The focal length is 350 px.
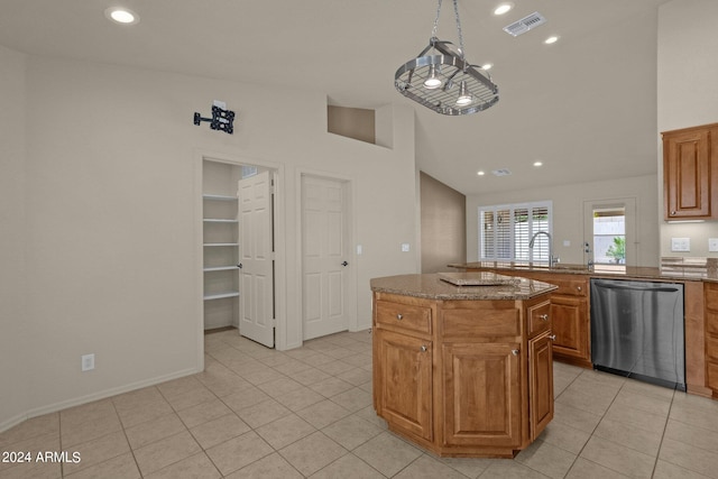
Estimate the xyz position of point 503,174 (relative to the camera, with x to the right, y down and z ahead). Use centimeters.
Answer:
(305, -138, 745)

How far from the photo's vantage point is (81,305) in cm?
278

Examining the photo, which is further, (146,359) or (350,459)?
(146,359)

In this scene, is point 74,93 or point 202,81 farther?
point 202,81

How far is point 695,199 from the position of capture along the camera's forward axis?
119 inches

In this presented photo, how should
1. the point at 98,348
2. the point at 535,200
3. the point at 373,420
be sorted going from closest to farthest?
the point at 373,420 → the point at 98,348 → the point at 535,200

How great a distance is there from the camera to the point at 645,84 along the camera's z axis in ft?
14.9

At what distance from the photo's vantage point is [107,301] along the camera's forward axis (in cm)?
289

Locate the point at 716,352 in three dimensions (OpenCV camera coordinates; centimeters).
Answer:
(266, 84, 262)

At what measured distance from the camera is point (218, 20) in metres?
2.58

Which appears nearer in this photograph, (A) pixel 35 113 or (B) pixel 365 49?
(A) pixel 35 113

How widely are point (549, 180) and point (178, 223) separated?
7137 mm

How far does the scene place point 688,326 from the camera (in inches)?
108

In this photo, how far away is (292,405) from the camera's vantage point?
2654 millimetres

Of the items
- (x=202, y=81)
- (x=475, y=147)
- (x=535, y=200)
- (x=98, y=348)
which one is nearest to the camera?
(x=98, y=348)

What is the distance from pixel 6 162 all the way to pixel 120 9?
1.33 m

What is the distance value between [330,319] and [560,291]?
8.70 ft

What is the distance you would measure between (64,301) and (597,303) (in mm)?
4416

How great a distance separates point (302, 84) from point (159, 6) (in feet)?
5.86

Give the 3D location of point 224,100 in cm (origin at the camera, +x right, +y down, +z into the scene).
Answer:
(-134, -139, 353)

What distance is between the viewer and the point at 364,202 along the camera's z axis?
15.6 feet

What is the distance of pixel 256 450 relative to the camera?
6.87 feet

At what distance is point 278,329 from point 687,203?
13.4ft
